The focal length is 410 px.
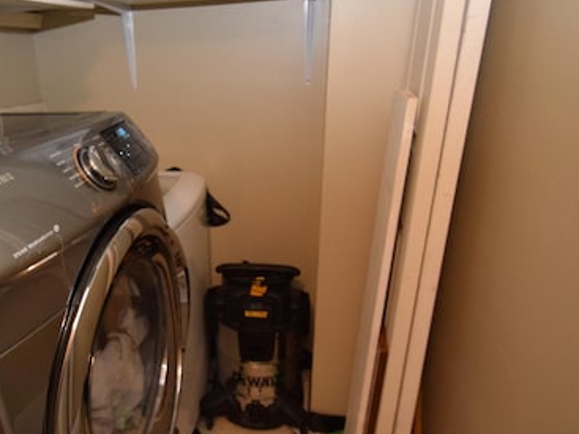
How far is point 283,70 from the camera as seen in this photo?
170cm

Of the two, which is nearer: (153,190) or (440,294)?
(153,190)

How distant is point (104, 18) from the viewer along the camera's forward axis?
5.39 ft

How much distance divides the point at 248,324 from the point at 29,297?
3.86 ft

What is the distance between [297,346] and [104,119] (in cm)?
132

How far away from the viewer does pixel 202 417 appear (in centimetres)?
182

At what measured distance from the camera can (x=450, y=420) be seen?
1.32 m

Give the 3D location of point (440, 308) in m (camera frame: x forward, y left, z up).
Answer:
(1.47, -0.46, -0.28)

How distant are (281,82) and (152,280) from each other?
1.06 meters

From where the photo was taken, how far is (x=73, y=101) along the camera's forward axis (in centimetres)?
177

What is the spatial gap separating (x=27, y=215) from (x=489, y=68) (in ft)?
3.66

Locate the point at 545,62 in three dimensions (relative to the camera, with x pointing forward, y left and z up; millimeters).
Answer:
(832, -459, 291)

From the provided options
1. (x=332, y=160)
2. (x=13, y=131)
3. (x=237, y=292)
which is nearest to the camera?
(x=13, y=131)

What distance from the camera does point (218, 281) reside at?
2074mm

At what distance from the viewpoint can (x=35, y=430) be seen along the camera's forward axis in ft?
1.84

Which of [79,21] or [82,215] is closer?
[82,215]

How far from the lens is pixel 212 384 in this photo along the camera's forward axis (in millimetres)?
1917

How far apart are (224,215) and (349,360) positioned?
0.75 m

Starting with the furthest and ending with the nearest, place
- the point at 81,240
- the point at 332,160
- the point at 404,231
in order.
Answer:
the point at 332,160 → the point at 404,231 → the point at 81,240

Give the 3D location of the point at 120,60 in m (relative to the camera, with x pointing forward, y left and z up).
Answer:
(1.70, 0.76, 0.71)

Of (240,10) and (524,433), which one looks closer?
(524,433)

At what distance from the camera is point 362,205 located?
1464 mm

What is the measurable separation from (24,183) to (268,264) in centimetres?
140
